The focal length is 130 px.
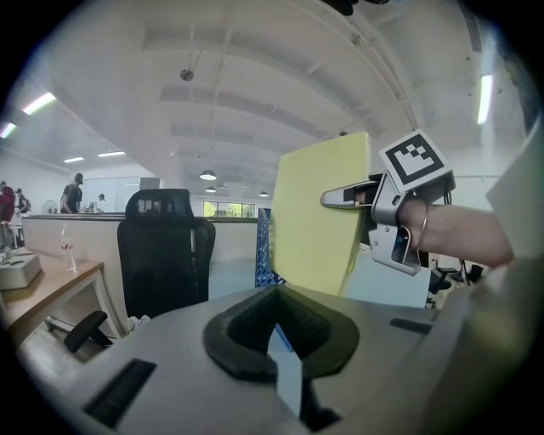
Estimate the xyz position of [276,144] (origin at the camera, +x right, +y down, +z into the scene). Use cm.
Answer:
(8.4, -256.3, 390.6)

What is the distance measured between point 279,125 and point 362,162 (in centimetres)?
394.6

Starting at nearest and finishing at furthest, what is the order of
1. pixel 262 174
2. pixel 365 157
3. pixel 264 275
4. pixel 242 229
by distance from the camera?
pixel 365 157 < pixel 264 275 < pixel 242 229 < pixel 262 174

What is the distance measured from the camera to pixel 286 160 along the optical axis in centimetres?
33.0

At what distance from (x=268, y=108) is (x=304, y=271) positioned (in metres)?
3.733

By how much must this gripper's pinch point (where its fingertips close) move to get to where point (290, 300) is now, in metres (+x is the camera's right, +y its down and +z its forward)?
(0.004, 0.006, -0.023)

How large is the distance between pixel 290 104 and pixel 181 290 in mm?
3798

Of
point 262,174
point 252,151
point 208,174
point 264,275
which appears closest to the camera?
point 264,275

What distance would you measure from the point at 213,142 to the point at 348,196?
184.57 inches

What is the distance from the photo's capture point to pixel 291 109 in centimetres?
259.6

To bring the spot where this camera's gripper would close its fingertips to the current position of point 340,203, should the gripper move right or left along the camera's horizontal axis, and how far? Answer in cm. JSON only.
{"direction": "right", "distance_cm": 9.3}

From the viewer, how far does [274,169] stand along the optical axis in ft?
17.608

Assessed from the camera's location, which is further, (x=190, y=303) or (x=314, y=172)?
(x=190, y=303)

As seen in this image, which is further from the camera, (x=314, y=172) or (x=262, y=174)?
(x=262, y=174)

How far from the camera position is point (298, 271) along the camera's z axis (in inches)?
9.90

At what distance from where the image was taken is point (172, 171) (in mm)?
4052

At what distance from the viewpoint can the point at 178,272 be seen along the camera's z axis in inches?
19.57

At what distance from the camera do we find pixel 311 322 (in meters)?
0.065

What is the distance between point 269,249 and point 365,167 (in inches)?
11.06

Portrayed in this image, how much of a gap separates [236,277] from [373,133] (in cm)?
451.9

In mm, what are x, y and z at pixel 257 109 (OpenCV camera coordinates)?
(-425, -2793, 2599)

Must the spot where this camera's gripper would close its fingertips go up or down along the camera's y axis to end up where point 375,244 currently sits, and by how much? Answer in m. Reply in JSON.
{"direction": "up", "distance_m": 0.023}

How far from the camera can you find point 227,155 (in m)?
4.298

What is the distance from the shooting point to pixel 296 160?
0.300 metres

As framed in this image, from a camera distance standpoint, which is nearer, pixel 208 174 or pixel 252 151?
pixel 208 174

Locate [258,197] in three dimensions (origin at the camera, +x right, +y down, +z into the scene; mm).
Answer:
(-817, -1239, 6748)

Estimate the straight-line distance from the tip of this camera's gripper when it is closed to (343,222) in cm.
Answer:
14.4
